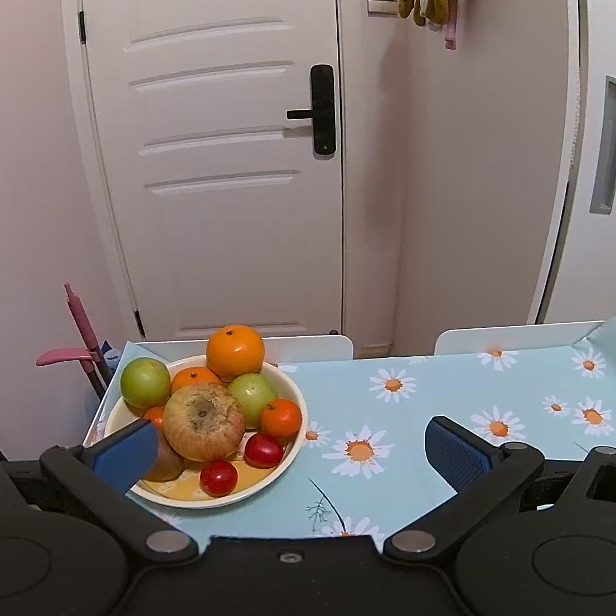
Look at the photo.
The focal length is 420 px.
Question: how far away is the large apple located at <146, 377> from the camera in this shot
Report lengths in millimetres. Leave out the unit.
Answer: 384

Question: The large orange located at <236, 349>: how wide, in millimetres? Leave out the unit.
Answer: 60

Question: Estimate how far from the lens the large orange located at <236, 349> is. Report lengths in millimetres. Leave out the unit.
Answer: 409

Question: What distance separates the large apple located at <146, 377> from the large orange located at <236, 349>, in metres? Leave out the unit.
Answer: 0.093

